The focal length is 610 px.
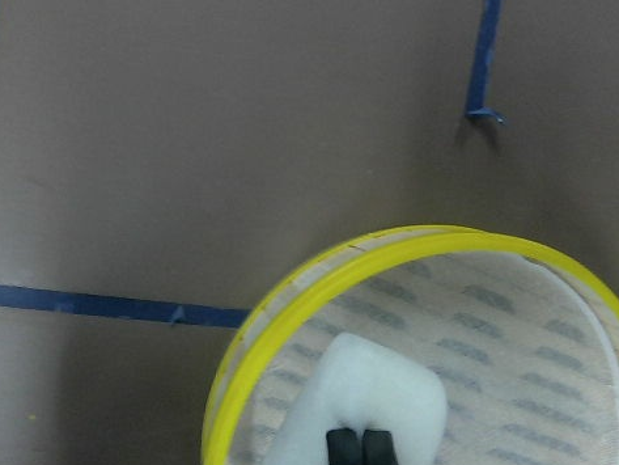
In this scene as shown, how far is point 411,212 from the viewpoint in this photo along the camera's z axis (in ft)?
1.06

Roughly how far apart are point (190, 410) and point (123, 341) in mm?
49

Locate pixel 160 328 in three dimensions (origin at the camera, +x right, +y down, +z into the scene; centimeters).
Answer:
(-7.4, 4.8, 30.1)

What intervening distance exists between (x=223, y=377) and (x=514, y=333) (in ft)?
0.48

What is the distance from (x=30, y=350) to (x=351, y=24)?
0.743 ft

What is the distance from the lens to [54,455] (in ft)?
0.96

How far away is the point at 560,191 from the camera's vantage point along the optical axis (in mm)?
338

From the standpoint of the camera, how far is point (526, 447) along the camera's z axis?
12.15 inches

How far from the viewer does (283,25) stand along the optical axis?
308 mm

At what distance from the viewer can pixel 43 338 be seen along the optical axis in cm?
29.2

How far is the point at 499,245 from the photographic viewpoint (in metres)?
0.27

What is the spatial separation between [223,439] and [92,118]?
16.2 centimetres

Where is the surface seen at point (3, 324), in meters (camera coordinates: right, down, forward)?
(-0.146, 0.044, 0.288)

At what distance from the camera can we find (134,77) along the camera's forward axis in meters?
0.30

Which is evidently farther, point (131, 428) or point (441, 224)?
point (441, 224)

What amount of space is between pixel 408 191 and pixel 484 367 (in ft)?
0.32

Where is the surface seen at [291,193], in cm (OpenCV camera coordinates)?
(-0.9, -2.0, 31.1)

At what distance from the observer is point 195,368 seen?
305mm

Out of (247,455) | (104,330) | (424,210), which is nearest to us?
(247,455)

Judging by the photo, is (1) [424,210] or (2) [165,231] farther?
(1) [424,210]

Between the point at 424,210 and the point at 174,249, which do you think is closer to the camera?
the point at 174,249

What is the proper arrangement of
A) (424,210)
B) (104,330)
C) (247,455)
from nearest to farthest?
(247,455), (104,330), (424,210)

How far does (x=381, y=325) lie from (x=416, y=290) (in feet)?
0.08
